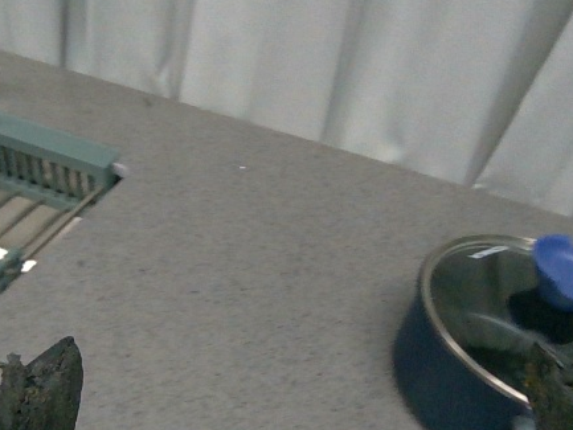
### If you measured from the camera, would the surface at x=467, y=179 or the surface at x=43, y=224 be closer?
The surface at x=43, y=224

### Is the surface at x=32, y=98 located more distant from the camera compared to the surface at x=273, y=215? (Y/N)
Y

### Measure the surface at x=467, y=179 to the surface at x=426, y=13, straight line.
20.2 cm

### I'd like to know which is nearer the camera: the surface at x=426, y=13 or the surface at x=170, y=20.
The surface at x=426, y=13

### what is distance of the surface at x=115, y=78 to the camera
75.0 cm

### Kindly provide the distance between the surface at x=115, y=78 and the surface at x=170, y=20.
12.2 cm

